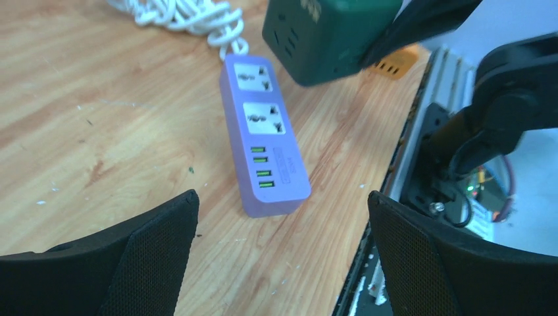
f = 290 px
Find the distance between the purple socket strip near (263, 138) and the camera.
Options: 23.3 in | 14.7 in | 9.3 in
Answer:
9.3 in
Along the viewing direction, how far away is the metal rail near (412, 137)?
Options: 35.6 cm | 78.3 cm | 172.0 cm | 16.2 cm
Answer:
35.6 cm
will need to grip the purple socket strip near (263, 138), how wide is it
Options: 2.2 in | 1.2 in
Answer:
2.2 in
